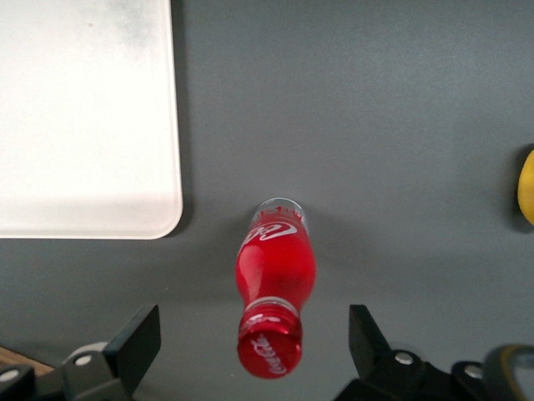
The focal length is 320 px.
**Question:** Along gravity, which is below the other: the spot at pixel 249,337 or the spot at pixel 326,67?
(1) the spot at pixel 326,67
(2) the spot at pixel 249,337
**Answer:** 1

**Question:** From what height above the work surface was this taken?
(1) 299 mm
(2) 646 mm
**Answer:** 1

